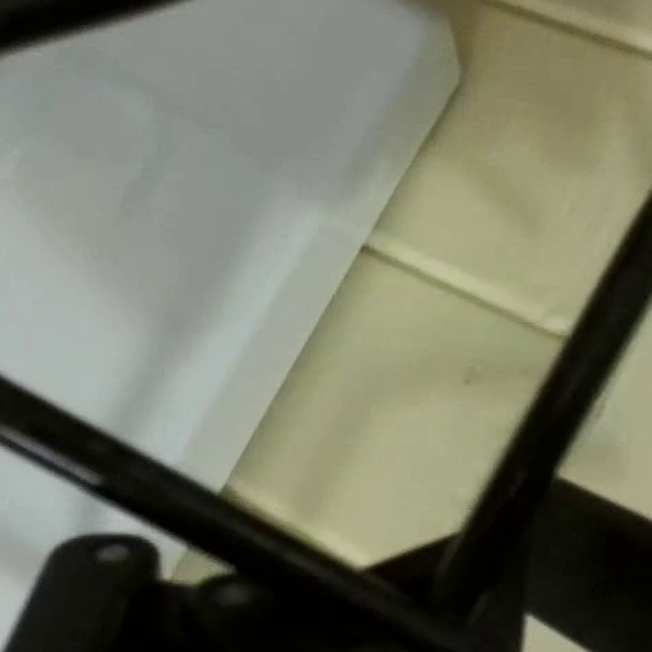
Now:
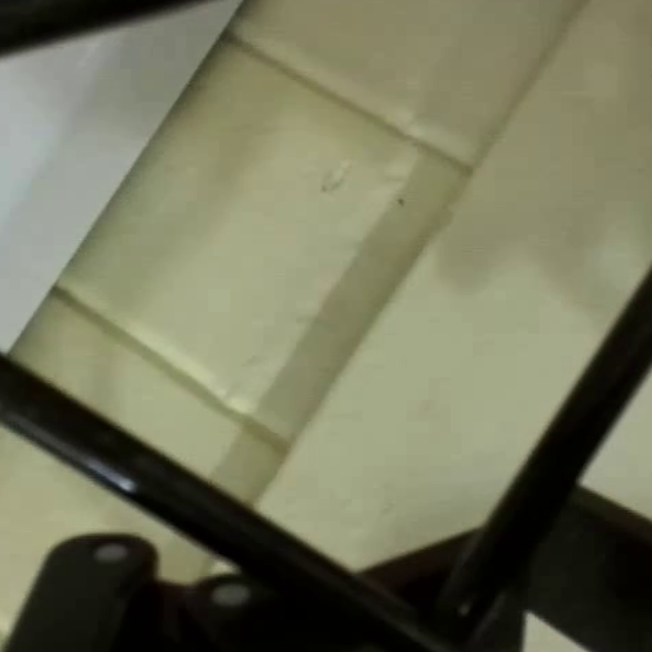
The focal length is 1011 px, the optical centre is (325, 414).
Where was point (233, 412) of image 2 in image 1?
hidden
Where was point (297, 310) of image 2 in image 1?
[452, 496]
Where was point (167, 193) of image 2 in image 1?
[319, 393]
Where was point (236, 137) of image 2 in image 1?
[380, 338]
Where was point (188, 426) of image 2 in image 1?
hidden
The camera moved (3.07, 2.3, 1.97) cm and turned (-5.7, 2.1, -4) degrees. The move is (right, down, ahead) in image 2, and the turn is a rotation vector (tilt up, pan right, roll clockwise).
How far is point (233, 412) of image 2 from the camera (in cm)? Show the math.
In image 1: hidden, so can't triangulate
Depth ~ 25.6 cm
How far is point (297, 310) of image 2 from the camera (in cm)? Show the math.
In image 1: (452, 496)
Lens distortion: small
Corrected for the turn = (452, 496) rotated by (5.7, -2.1, 4) degrees = (412, 402)
Disparity in x = 412 - 297 = 115 px
Pixels from centre = 412 - 325 = 87 px
Depth = (focal length * move right - pixels from centre * move ahead) / disparity = (1011 * 3.07 - 87 * 1.97) / 115 = (3103.77 - 171.39) / 115 = 2932.38 / 115 = 25.5 cm
